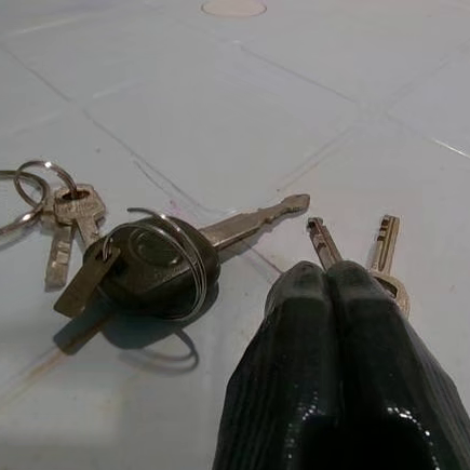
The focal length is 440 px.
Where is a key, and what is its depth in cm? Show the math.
Location: (83, 211)
Opposite edges: (67, 224), (98, 194)
Apparent size = √((98 - 67)² + (224 - 194)²) = 43 px
Real size ≈ 1.5 cm
Distance from the camera = focal length · real size / apparent size = 440 · 1.5 / 43 = 15.3 cm
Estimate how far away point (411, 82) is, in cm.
22.8
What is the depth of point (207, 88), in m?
0.21
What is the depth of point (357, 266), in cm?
9.9
